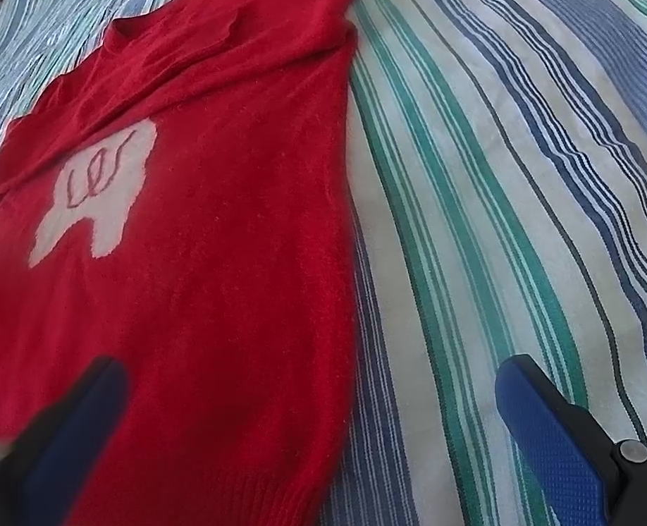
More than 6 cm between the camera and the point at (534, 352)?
Yes
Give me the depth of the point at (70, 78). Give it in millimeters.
Approx. 399 mm
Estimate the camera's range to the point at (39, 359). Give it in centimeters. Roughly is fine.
Approx. 20 cm
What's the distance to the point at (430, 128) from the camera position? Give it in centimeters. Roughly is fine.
Approx. 19 cm
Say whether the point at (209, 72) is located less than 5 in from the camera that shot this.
No
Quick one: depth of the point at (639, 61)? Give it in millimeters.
Approx. 171 mm
